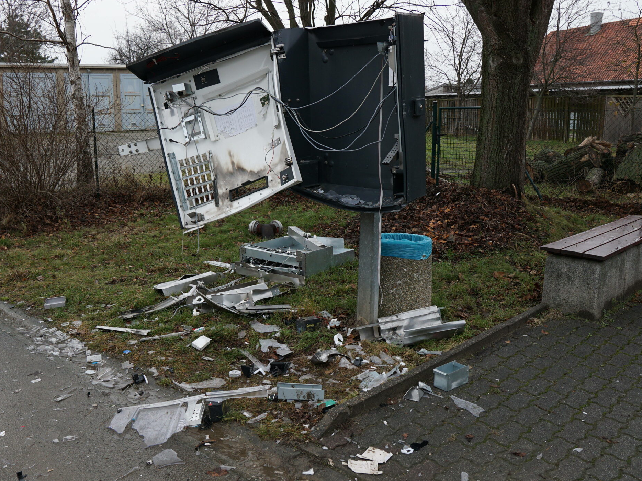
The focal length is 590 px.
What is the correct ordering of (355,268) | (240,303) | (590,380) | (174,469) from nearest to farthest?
(174,469)
(590,380)
(240,303)
(355,268)

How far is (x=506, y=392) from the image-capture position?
162 inches

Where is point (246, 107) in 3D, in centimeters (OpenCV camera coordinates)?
(-61, -107, 476)

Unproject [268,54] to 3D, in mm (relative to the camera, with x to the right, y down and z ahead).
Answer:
(-420, -1463, 4640)

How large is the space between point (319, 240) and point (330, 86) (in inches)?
102

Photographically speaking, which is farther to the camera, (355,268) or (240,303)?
(355,268)

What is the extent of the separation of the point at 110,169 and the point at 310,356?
8493 millimetres

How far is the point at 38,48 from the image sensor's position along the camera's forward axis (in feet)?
74.2

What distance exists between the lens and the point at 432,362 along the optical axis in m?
4.37

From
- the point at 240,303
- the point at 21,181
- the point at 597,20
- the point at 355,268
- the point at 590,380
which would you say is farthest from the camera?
the point at 597,20

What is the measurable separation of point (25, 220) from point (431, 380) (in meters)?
7.47

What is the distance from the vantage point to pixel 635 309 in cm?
583

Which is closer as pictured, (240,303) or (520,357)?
(520,357)

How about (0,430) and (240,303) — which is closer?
(0,430)

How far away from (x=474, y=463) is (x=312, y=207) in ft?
25.8

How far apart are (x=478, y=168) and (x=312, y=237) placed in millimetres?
3285

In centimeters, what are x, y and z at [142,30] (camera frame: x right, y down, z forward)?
(-1239, -1460, 4044)

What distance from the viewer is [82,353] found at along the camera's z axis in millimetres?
4849

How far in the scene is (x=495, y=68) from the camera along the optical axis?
874 centimetres

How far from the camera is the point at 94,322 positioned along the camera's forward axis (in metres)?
5.44

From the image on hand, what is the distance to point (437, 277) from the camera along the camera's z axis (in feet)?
21.2

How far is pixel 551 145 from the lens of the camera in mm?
22111

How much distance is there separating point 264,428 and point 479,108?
7374mm
